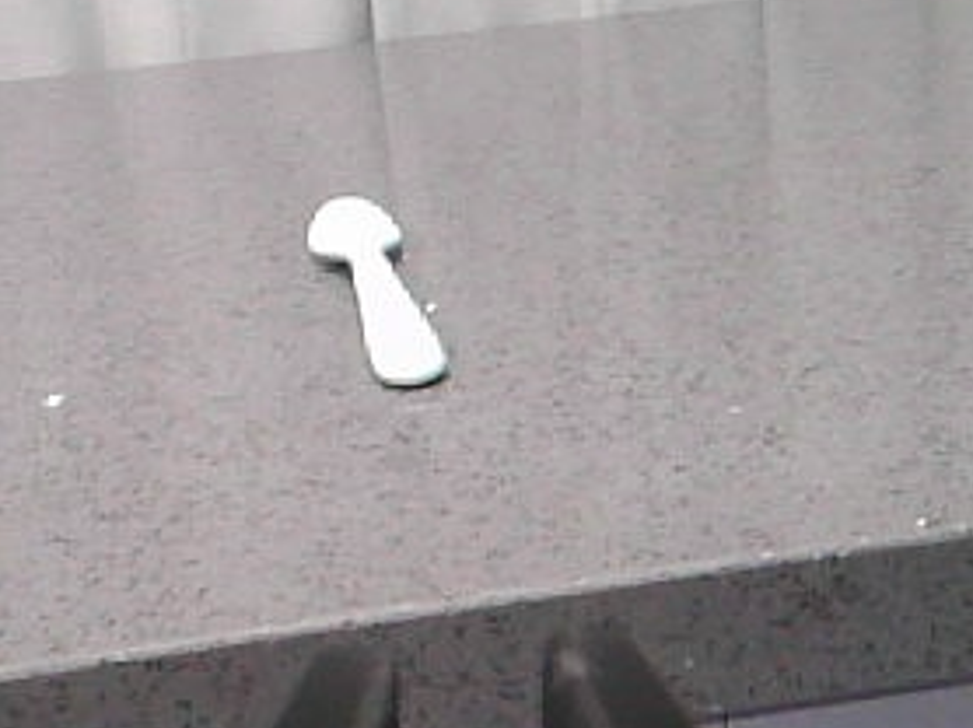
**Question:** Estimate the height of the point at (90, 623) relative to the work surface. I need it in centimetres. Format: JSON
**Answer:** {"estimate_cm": 0.0}

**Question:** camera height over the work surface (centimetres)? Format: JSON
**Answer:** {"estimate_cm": 20.1}

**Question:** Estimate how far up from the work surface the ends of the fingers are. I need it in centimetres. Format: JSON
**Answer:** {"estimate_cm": 13.0}

